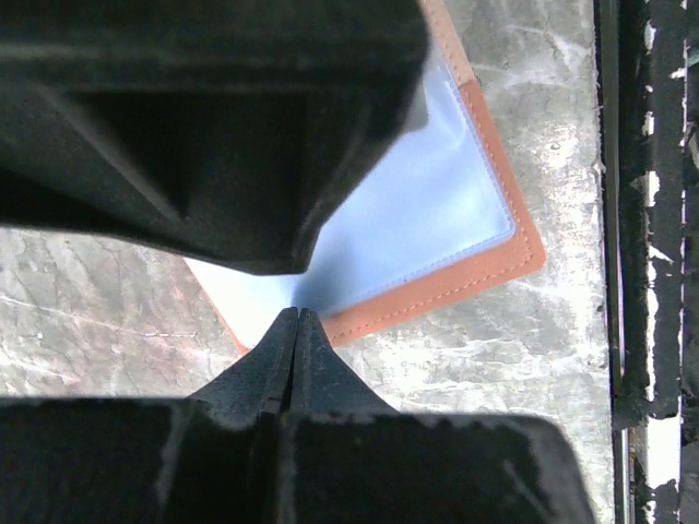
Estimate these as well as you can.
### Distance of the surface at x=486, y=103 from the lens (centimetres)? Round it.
14 centimetres

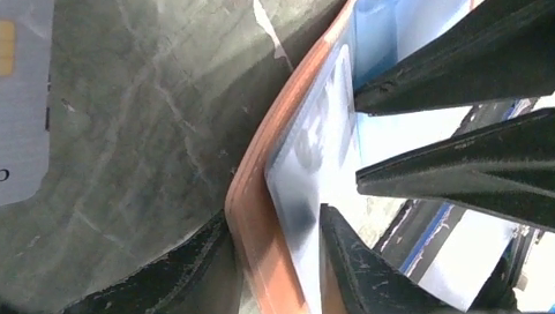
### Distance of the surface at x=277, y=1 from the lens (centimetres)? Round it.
13 centimetres

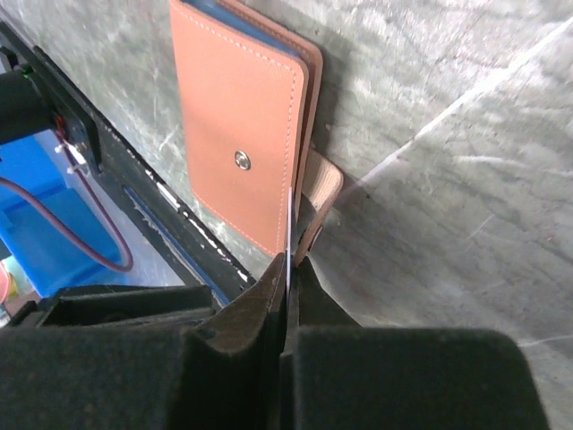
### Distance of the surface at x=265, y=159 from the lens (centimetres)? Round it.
16 centimetres

